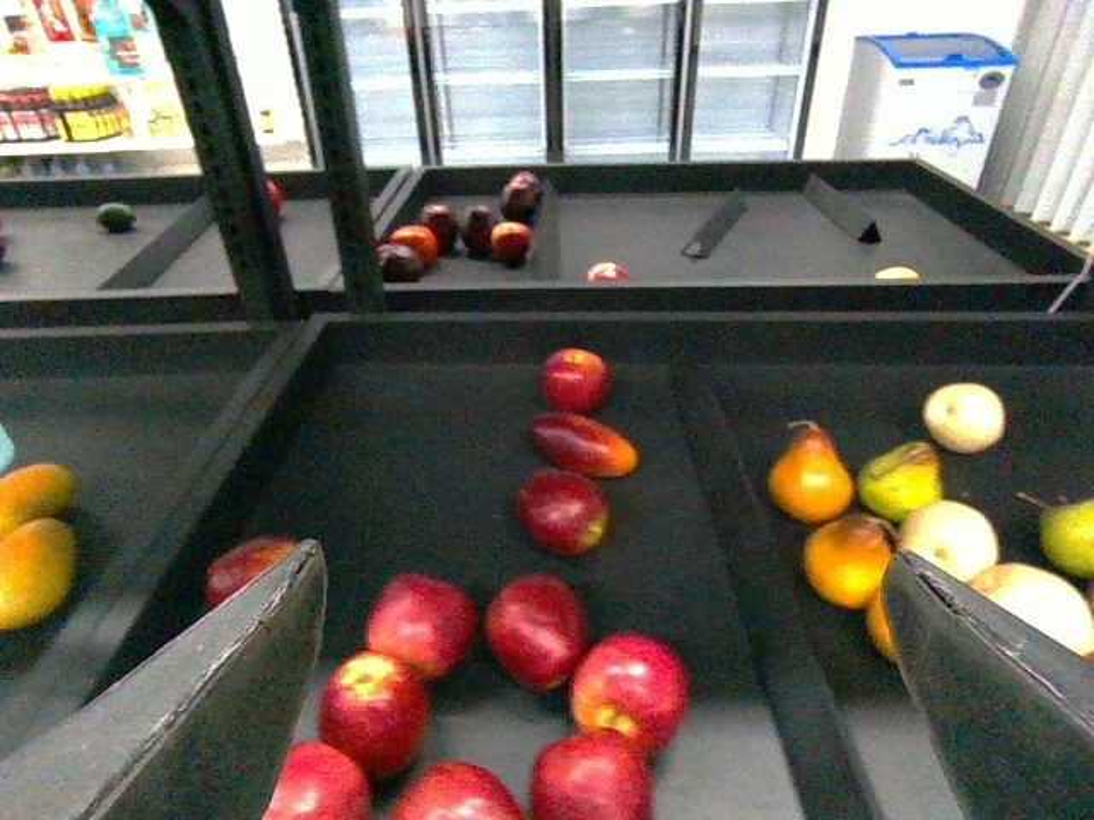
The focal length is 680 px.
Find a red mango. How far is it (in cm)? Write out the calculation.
Pixel: (582, 443)
Edges: (529, 430), (637, 460)
Span in the image = √((637 − 529)² + (460 − 430)²) = 112 px
Physical span ≈ 12.9 cm
Depth = focal length × physical span ÷ span in the image = 680 × 12.9 ÷ 112 = 78.3 cm
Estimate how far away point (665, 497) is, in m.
0.74
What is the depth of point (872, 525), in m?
0.61
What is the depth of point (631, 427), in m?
0.85
